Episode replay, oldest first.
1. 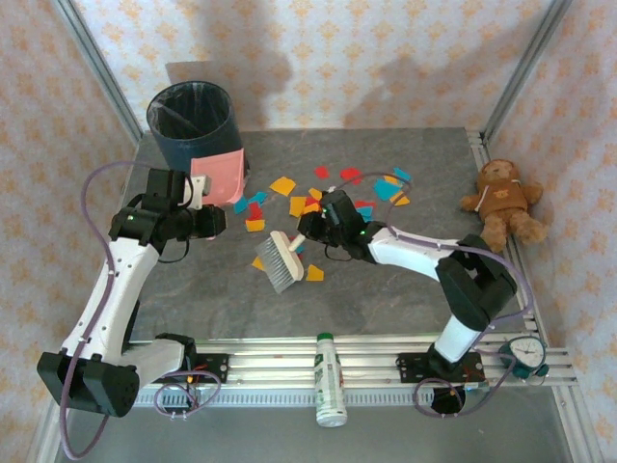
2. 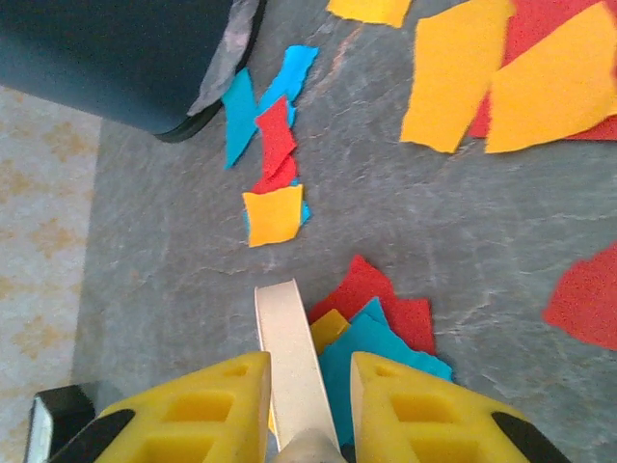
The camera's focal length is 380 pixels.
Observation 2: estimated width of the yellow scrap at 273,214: 1.4 in
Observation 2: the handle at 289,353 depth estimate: 6.3 in
